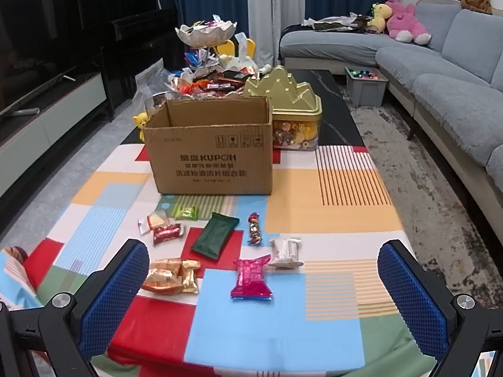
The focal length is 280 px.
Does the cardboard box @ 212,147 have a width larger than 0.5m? no
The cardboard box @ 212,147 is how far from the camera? about 0.486m
